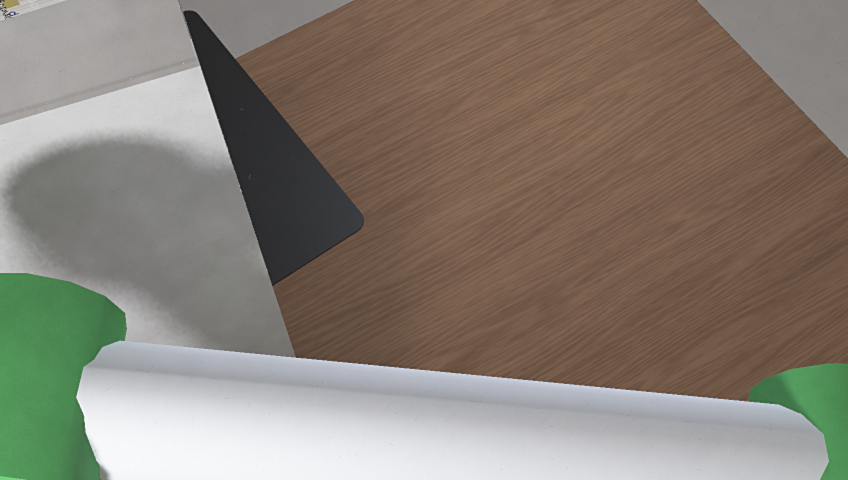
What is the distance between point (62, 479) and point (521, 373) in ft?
2.486

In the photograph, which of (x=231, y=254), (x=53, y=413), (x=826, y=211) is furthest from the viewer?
(x=826, y=211)

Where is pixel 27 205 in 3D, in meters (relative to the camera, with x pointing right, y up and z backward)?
(-0.267, 0.023, -0.766)

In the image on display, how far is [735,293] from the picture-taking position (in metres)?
1.335

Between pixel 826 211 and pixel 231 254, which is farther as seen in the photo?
pixel 826 211

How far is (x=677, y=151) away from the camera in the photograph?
4.696ft

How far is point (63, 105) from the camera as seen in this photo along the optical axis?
27.40 inches

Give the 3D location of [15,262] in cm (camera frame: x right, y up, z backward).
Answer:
(-29.3, -1.6, -81.8)

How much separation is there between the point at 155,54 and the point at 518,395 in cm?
31.0

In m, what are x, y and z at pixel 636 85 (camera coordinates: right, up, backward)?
(0.276, 0.201, -1.481)

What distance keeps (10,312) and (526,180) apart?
0.878 metres

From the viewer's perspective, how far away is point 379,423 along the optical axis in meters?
0.661

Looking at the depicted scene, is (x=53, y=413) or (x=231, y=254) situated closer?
(x=53, y=413)

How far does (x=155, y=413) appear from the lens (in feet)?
2.071

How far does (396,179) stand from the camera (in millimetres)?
1423

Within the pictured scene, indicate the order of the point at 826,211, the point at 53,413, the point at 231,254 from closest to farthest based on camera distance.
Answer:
the point at 53,413 < the point at 231,254 < the point at 826,211

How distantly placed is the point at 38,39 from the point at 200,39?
828mm

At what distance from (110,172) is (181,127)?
0.060 m

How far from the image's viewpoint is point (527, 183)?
4.643 ft

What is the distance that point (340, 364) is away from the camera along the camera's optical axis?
69.2 cm

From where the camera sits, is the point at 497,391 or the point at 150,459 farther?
the point at 497,391

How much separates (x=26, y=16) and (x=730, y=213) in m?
0.915

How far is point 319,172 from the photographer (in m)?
1.429
